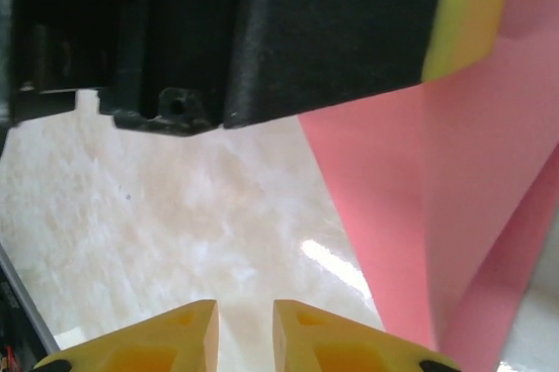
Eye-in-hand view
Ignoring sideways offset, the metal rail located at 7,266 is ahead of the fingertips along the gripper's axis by ten inches.
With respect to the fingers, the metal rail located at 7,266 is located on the left.
